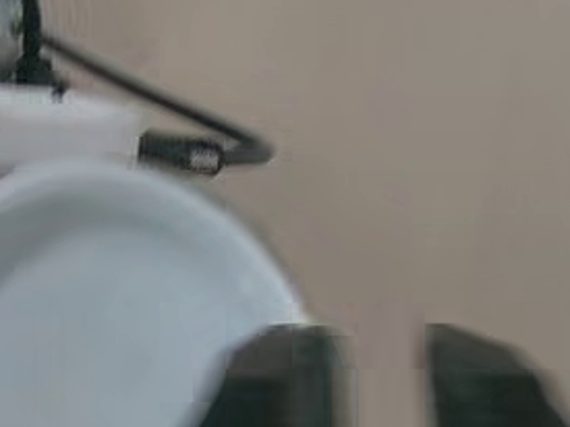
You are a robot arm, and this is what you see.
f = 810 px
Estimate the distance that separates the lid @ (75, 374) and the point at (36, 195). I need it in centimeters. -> 2.9 centimeters
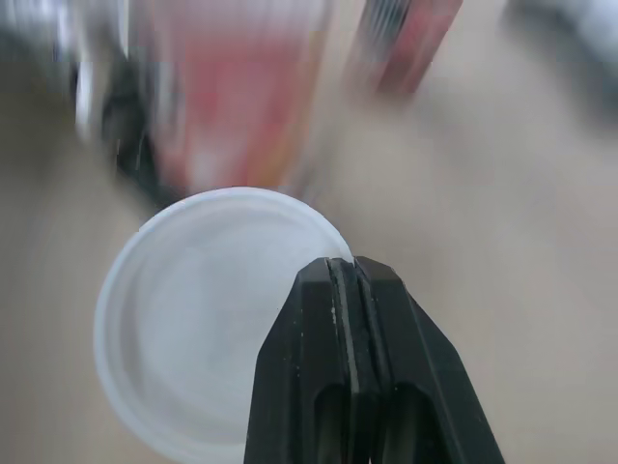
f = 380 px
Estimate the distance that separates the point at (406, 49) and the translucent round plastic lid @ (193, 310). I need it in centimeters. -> 25.5 centimeters
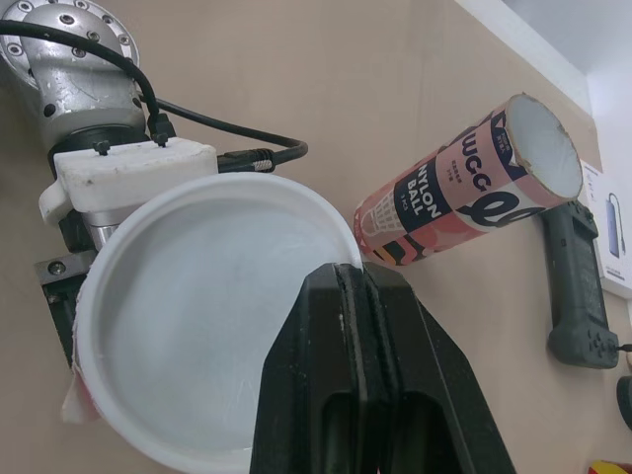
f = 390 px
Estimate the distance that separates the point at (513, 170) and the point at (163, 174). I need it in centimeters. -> 17.1 centimeters
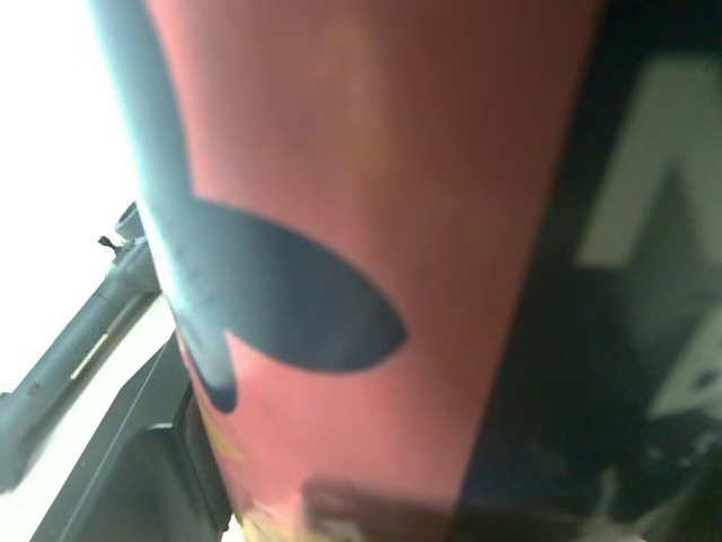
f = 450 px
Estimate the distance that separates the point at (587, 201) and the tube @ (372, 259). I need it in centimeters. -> 2.0 centimeters
